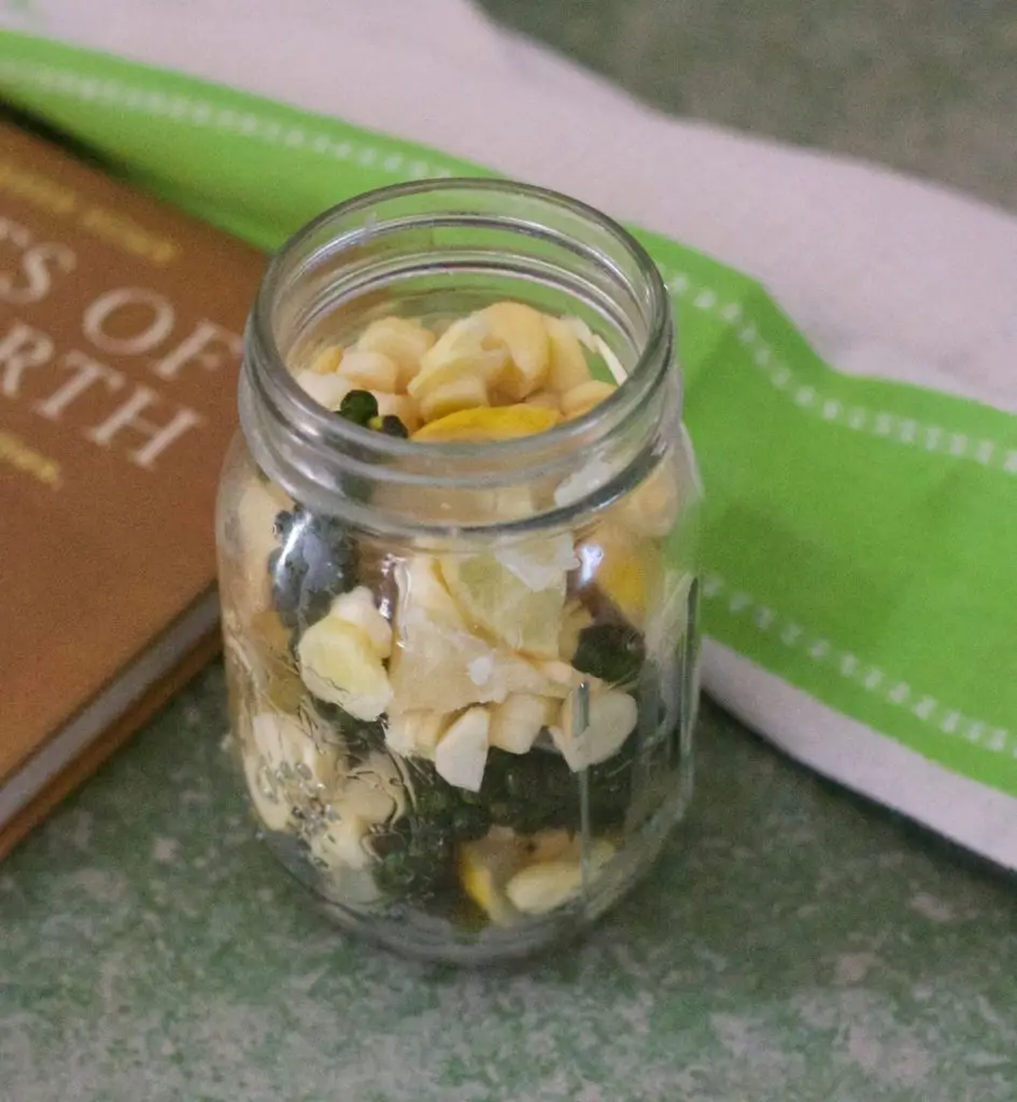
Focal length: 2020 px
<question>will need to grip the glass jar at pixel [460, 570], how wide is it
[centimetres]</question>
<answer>About 8.0 centimetres</answer>
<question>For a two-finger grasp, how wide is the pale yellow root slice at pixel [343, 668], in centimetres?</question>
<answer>About 1.3 centimetres</answer>
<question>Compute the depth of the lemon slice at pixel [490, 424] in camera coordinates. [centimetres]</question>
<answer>About 33.2 centimetres</answer>
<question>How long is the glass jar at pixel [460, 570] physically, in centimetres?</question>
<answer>About 13.2 centimetres</answer>
